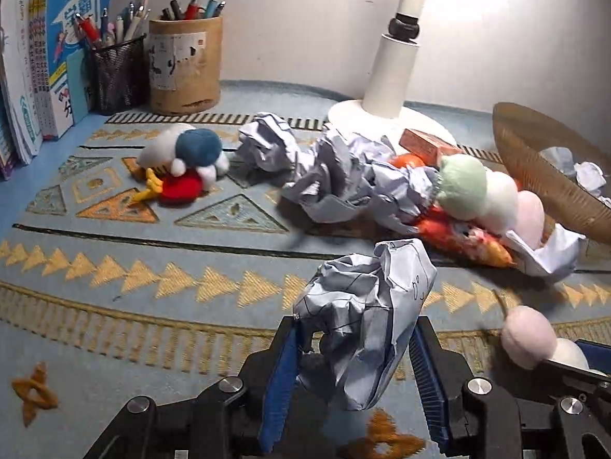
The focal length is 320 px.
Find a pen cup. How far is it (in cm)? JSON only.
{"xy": [186, 62], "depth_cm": 28.1}
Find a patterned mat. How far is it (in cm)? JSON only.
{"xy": [97, 312], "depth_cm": 14.6}
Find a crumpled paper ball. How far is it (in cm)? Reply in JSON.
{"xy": [365, 327], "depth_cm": 9.6}
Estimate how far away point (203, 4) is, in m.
0.301
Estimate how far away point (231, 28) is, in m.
0.335
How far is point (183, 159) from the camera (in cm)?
22.0
